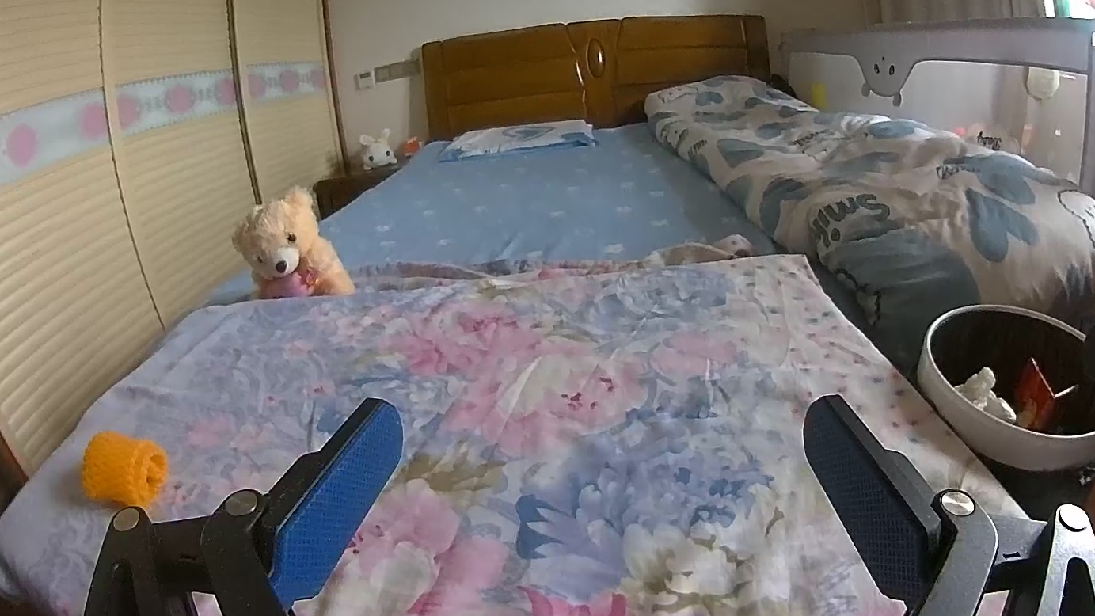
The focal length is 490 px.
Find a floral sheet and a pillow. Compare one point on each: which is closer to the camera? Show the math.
Floral sheet: pixel (541, 414), depth ≈ 34.1 cm
Pillow: pixel (515, 135), depth ≈ 213.7 cm
Comparison: 34.1 < 213.7
Closer to the camera: floral sheet
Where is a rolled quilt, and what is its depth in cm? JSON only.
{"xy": [901, 192], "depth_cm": 57.8}
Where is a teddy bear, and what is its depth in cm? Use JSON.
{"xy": [287, 248], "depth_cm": 58.0}
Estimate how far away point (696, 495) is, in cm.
25.4
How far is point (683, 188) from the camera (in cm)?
122.7
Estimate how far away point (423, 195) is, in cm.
143.6
